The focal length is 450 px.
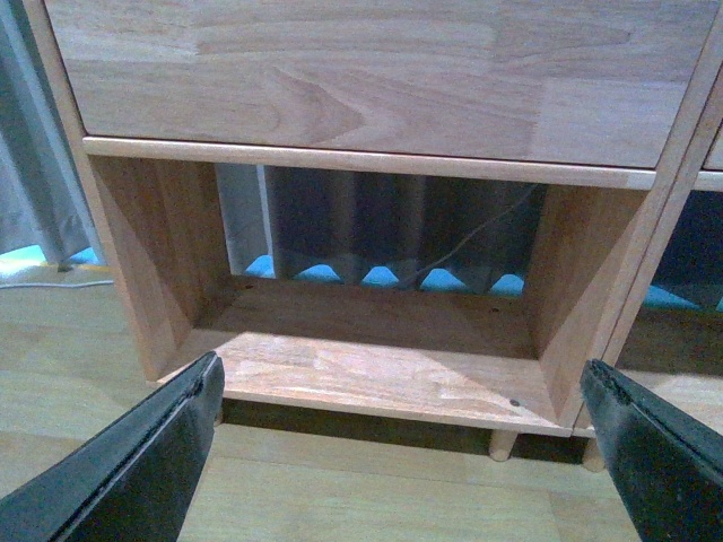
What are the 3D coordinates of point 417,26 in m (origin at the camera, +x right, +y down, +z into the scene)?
(0.044, -0.194, 0.347)

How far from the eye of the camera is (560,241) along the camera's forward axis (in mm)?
605

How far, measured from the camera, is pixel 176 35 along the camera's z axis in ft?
1.228

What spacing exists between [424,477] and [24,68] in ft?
2.988

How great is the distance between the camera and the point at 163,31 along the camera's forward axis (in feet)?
1.227

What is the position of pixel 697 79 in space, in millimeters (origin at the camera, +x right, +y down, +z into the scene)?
(258, -152, 343)

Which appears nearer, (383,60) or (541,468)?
(383,60)

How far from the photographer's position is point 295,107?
39.6 centimetres

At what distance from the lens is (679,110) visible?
35.7 cm

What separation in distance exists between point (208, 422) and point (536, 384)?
0.627 meters

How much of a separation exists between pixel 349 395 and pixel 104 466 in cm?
56.6

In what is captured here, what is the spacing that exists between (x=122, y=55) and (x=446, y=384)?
0.536m

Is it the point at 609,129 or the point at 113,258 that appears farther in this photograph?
the point at 113,258

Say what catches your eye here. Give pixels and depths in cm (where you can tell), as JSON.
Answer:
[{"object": "pale wood floor", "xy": [373, 497], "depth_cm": 62.4}, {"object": "thin cable", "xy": [475, 232]}]

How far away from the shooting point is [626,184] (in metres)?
0.392

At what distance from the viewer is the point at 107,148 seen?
441mm

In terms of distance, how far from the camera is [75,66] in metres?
0.402

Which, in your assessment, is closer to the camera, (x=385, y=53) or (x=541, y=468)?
(x=385, y=53)
